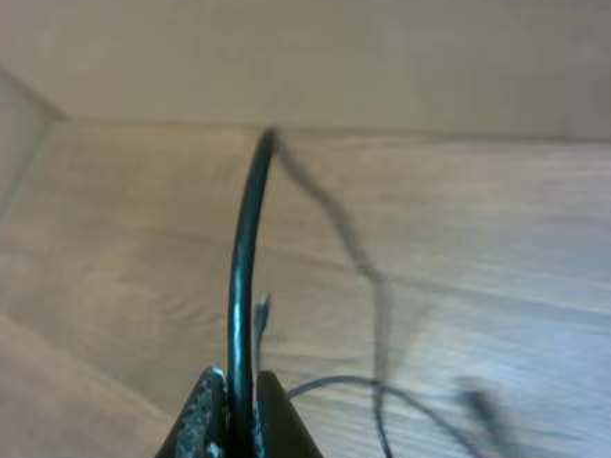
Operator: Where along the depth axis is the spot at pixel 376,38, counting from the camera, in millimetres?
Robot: 404 mm
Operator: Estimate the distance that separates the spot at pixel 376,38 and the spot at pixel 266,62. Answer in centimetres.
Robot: 13.2 cm
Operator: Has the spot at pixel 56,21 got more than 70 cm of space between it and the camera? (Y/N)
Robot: N
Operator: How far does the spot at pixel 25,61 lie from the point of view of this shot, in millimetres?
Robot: 667 mm
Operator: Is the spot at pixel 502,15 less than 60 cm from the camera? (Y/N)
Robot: Y
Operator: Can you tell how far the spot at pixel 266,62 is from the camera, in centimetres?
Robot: 48.5 cm
